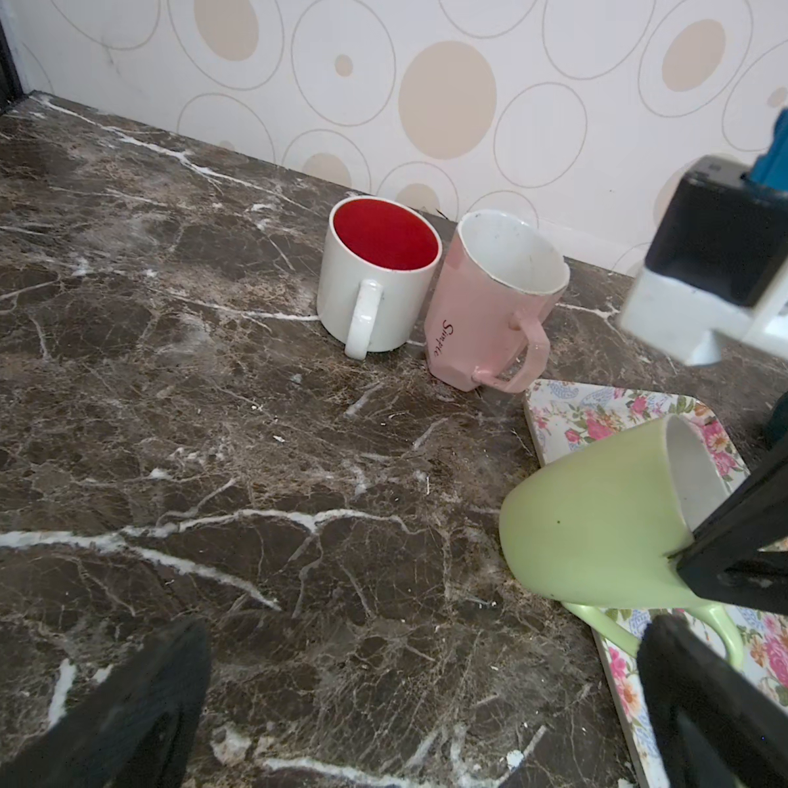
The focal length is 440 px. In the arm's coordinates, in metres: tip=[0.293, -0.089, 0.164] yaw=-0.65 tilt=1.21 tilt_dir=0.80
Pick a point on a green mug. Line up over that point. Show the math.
Green mug: pixel (604, 513)
Going straight down, the gripper lands at: (315, 731)
Gap right in the image ≈ 0.105 m
Gap up in the image ≈ 0.070 m
Image right, in the arm's axes = (cos(yaw), sin(yaw)) = (cos(-0.65), sin(-0.65)) = (0.796, -0.605)
Image up, in the arm's axes = (-sin(yaw), cos(yaw)) = (0.605, 0.796)
Move = gap right * image right + gap up * image up = 0.105 * (0.796, -0.605) + 0.070 * (0.605, 0.796) = (0.126, -0.008) m
Target = tip + move = (0.293, -0.089) + (0.126, -0.008) = (0.419, -0.097) m
Length of the move = sqrt(0.126^2 + (-0.008)^2) = 0.126 m
Lined up before the move (within 0.02 m)? 0.126 >= 0.02, so no
